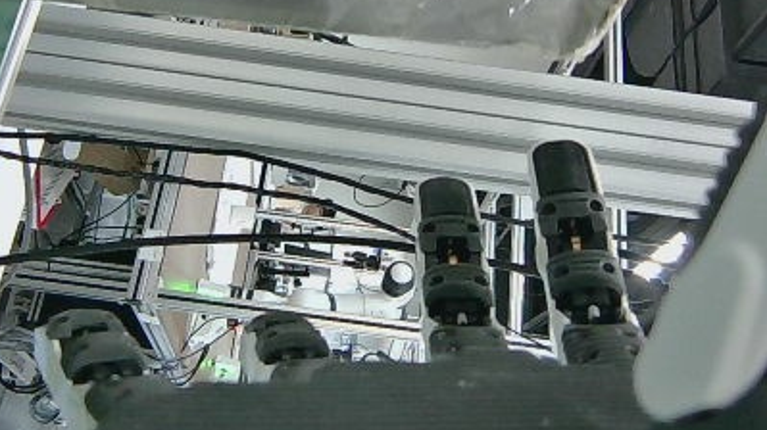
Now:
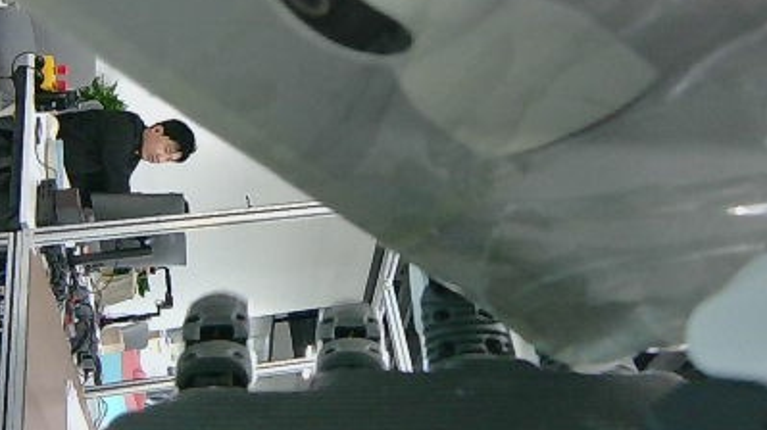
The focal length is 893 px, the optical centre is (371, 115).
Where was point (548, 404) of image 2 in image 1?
on the gripper
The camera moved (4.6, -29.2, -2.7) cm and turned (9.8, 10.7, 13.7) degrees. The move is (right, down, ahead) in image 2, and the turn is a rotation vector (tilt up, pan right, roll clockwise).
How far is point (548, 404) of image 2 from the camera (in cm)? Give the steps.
Same point in image 1: it moves with the camera, so can't triangulate
Depth by eye ≈ 12.0 cm
